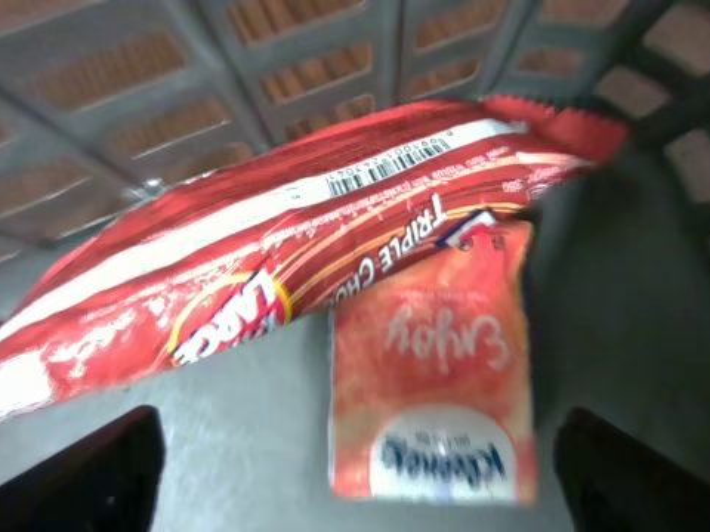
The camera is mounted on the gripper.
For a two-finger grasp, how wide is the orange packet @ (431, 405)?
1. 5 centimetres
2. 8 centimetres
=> 1
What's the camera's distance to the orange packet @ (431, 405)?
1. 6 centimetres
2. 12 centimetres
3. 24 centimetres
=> 2
